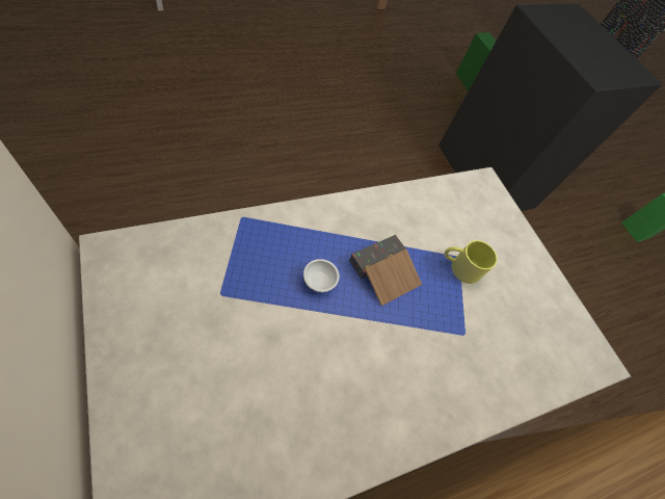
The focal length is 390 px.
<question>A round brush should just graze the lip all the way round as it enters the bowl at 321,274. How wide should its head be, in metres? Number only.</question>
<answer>0.073</answer>
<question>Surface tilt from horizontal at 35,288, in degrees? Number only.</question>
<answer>90</answer>
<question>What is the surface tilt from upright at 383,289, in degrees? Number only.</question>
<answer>67</answer>
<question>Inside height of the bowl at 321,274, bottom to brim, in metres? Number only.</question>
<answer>0.024</answer>
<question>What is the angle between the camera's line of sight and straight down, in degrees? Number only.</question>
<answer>32</answer>
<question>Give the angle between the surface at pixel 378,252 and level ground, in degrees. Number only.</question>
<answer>0</answer>
